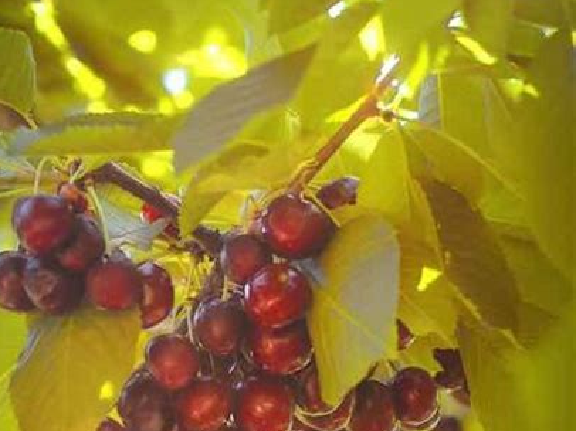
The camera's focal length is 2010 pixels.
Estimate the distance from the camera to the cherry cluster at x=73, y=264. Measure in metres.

0.663 m

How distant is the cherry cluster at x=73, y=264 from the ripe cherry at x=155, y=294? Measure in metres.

0.032 m

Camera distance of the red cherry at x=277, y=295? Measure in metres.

0.646 m

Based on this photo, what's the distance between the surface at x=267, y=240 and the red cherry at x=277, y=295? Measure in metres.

0.023 m

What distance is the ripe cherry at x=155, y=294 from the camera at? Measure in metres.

0.677 m

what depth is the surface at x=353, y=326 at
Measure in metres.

0.616 m

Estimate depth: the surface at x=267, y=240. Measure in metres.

0.661 m

